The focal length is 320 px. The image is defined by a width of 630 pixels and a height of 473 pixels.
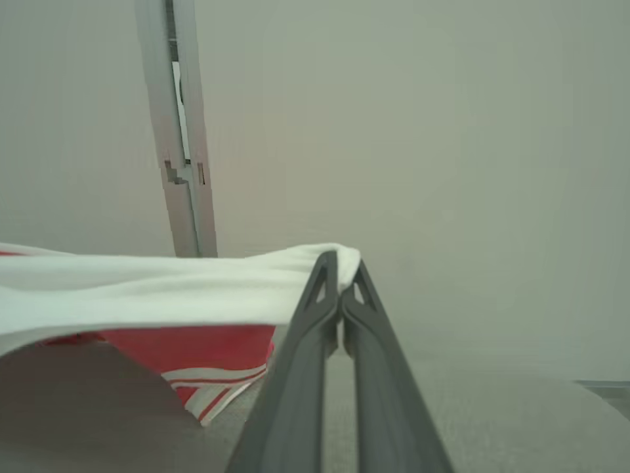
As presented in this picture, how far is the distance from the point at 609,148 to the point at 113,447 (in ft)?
2.42

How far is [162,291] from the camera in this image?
0.14m

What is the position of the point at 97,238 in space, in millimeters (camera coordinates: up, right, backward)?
(-3, -383, -578)

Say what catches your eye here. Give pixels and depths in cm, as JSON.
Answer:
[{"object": "garment", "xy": [106, 282], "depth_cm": 14.4}]

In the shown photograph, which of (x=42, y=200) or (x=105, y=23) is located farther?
(x=42, y=200)

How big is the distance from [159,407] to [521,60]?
62.1cm

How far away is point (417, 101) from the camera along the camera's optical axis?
47.9 cm

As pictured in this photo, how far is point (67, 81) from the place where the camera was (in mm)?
488

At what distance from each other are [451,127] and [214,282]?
475 millimetres

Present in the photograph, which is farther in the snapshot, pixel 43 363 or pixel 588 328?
pixel 588 328

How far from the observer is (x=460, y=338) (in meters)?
0.62

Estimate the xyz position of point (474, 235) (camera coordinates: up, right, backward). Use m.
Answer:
(0.002, 0.275, -0.547)

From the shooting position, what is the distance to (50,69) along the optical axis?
0.48 m

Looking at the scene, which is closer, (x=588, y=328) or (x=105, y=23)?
(x=105, y=23)

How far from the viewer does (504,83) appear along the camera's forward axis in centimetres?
46.4

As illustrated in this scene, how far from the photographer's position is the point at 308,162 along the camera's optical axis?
0.52 metres

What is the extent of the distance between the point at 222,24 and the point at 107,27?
0.549 ft

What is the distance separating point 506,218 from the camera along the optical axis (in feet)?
1.75
